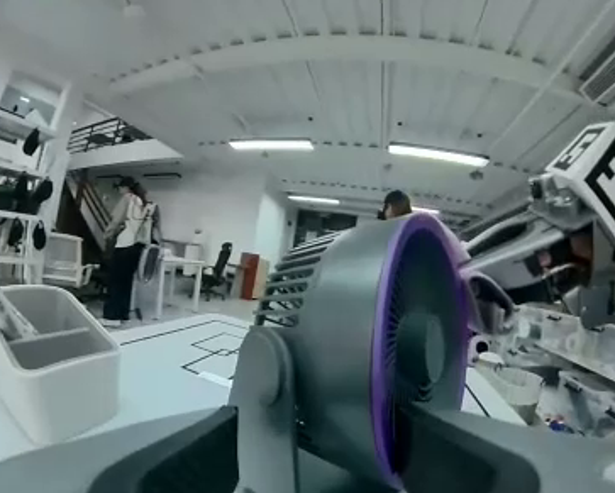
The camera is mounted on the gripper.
depth reading for pixel 114,366: 17cm
pixel 185,114 distance from viewpoint: 351cm
pixel 258,168 vs pixel 226,114 farther: pixel 258,168
